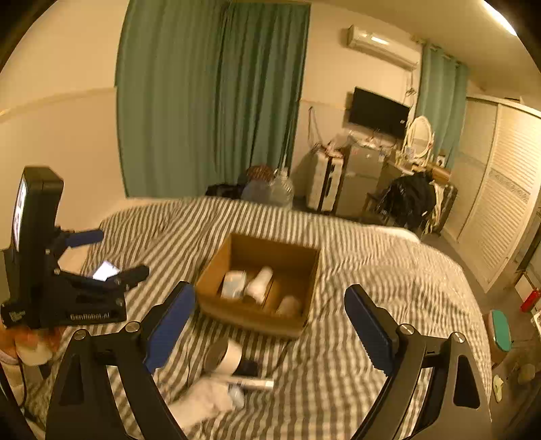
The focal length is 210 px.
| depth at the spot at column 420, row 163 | 1.9 m |
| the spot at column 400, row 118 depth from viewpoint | 1.9 m |
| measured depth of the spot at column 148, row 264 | 0.4 m |
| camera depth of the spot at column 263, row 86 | 2.0 m |
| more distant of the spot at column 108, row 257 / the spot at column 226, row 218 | the spot at column 226, row 218 |
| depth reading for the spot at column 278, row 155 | 2.4 m |
